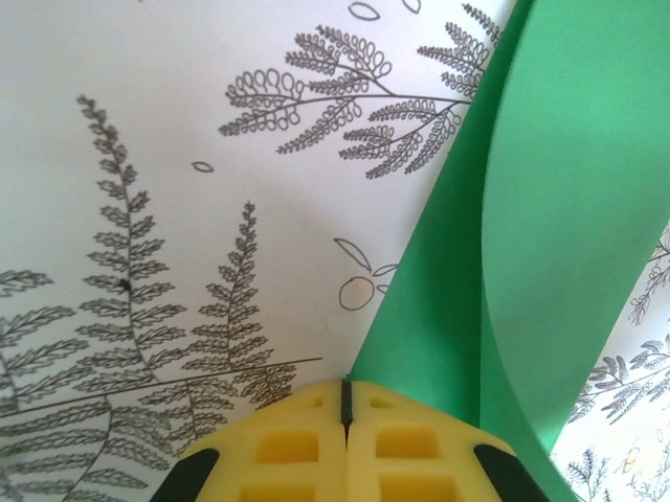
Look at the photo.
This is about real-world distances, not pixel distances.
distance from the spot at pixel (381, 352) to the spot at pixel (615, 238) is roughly 8.6 centimeters
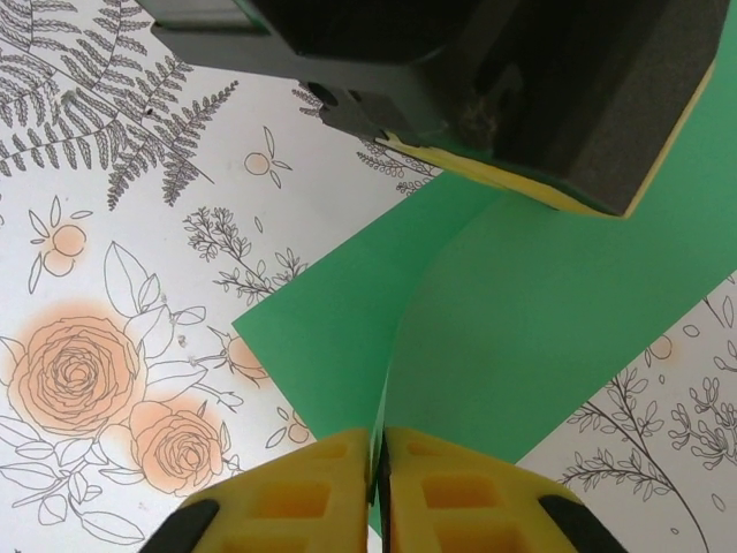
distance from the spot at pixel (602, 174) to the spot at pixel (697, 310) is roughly 13.5 centimeters
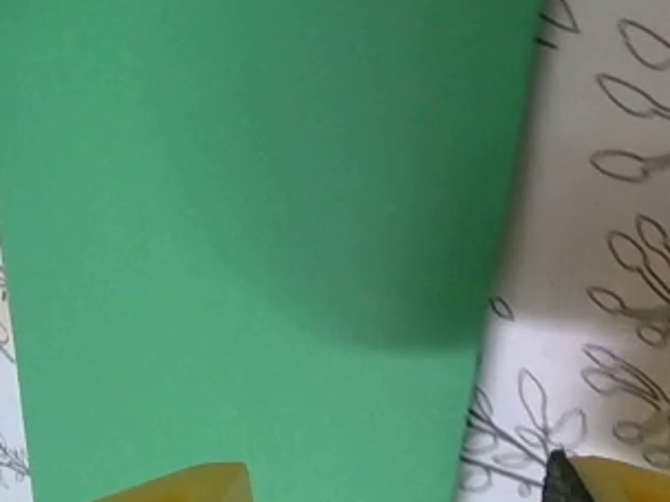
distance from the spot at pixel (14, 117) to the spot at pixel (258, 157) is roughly 5.2 centimeters
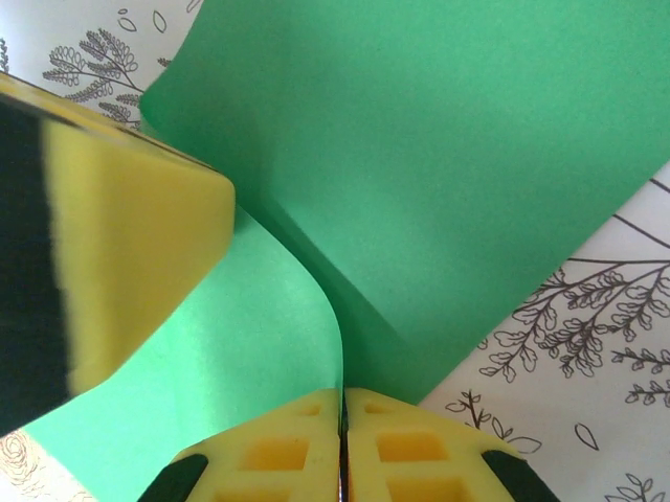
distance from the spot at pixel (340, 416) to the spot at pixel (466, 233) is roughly 4.2 centimeters
